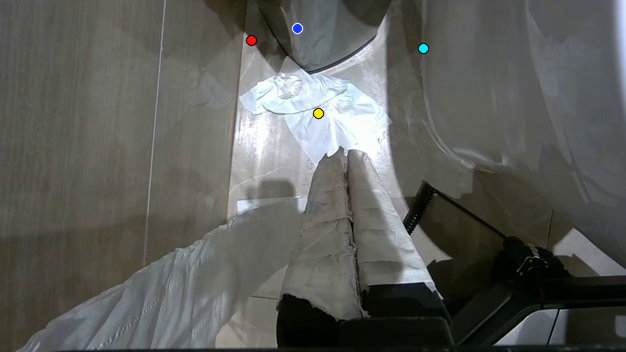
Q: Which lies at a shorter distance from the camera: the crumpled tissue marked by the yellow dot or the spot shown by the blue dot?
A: spot shown by the blue dot
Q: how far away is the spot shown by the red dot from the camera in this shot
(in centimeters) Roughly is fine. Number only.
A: 57
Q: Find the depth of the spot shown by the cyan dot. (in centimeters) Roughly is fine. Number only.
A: 57
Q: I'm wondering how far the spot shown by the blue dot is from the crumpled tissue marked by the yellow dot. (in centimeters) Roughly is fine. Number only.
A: 17
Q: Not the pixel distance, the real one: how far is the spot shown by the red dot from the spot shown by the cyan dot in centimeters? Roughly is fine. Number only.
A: 31
